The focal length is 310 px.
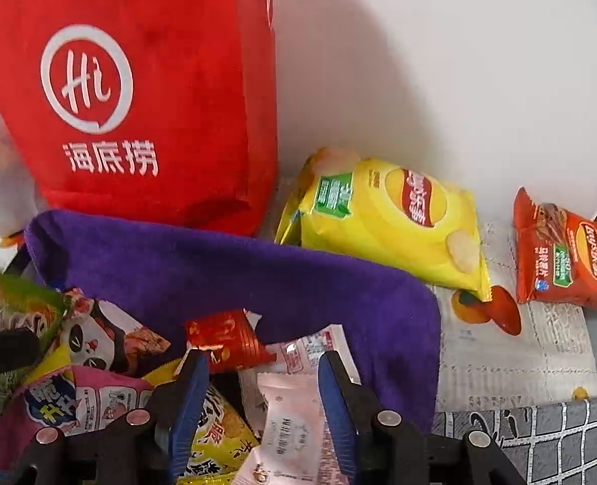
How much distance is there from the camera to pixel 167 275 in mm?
226

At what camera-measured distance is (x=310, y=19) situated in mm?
227

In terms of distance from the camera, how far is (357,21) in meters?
0.224

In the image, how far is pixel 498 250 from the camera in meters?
0.294

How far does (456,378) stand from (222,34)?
0.849ft

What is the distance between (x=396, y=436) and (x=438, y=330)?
0.485ft

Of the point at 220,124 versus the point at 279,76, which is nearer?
the point at 220,124

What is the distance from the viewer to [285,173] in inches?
13.16

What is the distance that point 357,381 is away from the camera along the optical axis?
17.6cm

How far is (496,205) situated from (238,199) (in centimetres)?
30.7

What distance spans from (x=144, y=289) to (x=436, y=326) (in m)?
0.217

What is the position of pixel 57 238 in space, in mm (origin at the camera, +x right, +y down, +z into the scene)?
(-220, -10, 226)

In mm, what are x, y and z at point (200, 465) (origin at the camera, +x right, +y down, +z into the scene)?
(-46, 109, 119)

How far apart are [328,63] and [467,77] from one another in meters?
0.135

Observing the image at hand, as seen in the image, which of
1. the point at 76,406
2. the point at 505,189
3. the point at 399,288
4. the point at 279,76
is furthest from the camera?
the point at 505,189

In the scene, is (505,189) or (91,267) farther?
(505,189)

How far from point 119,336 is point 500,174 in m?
0.391

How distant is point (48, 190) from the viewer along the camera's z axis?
23.0 centimetres

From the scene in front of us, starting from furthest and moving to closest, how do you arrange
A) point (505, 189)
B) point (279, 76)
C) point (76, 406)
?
point (505, 189)
point (279, 76)
point (76, 406)

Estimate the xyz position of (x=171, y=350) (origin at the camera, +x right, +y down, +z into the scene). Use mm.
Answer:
(-85, 72, 188)

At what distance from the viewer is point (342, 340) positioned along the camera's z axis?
194 millimetres

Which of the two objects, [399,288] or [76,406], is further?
[399,288]

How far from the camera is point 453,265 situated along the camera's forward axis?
0.759 ft
